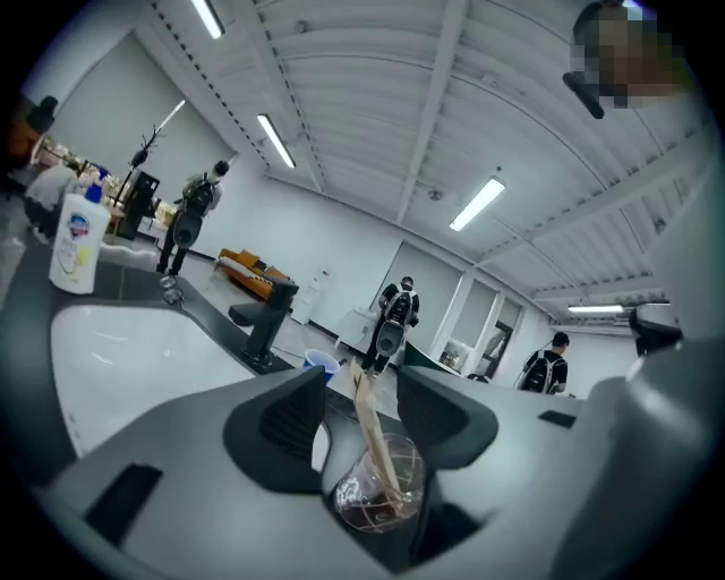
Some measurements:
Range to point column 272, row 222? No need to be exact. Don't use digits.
three hundred fifty-eight centimetres
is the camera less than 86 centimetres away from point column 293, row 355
no
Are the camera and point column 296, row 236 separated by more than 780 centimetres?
no
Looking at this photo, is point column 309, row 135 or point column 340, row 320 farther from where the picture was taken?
point column 340, row 320
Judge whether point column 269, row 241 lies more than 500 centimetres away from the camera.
no
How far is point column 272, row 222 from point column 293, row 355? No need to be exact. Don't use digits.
three hundred eighteen centimetres
